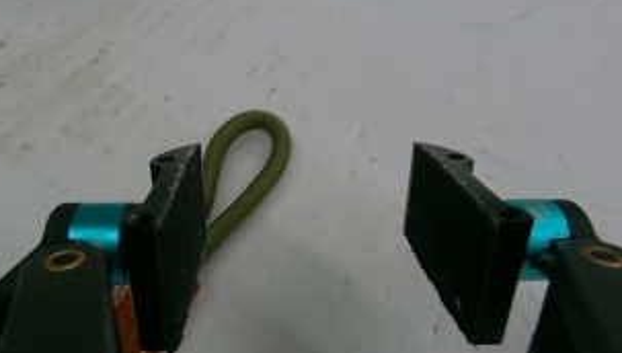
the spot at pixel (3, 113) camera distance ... 0.183 m
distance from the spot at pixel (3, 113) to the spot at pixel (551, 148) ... 0.220 m
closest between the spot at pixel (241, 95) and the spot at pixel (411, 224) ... The spot at pixel (411, 224)
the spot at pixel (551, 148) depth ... 0.169 m
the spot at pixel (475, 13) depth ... 0.215 m
